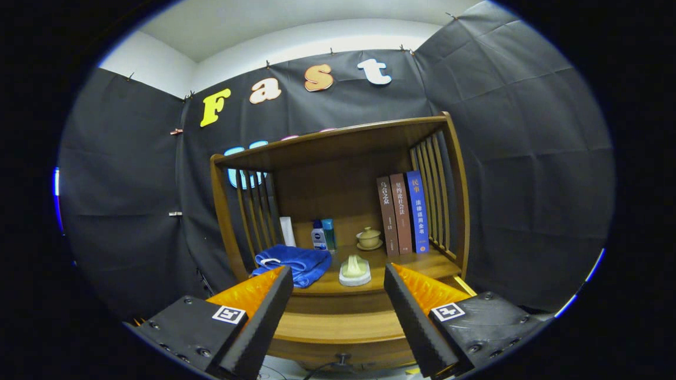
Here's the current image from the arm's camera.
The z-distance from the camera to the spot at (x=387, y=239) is 52.5 centimeters.
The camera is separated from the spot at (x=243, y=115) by 112.1 centimeters.
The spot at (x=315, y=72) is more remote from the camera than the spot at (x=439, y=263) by 71.1 centimeters.
